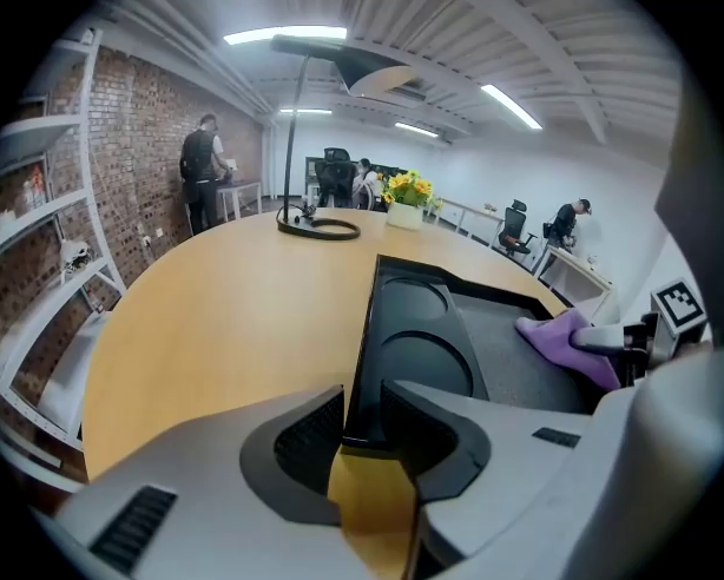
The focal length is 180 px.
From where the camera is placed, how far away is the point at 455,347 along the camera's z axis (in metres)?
0.150

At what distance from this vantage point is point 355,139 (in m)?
3.937

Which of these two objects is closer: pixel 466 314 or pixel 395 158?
pixel 466 314

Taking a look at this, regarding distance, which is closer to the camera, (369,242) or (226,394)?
(226,394)

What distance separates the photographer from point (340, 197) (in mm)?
1908

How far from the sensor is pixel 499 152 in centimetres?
274.0

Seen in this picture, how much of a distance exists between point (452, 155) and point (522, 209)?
2.810 metres

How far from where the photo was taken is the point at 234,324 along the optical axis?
0.548 ft

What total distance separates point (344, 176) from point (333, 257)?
186.9 cm

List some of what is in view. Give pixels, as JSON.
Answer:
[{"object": "cloth", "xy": [558, 334]}]

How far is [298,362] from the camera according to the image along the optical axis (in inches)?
5.75

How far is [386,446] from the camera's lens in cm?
9.5

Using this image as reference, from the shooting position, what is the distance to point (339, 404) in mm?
96

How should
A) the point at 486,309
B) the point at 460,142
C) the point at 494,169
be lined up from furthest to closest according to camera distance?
1. the point at 460,142
2. the point at 494,169
3. the point at 486,309

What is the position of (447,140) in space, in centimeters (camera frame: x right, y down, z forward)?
(245.7, -436.1, 400.5)

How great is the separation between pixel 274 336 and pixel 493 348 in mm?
240

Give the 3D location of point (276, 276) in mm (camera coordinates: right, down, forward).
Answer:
(-126, -20, 249)

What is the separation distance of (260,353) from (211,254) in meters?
0.273
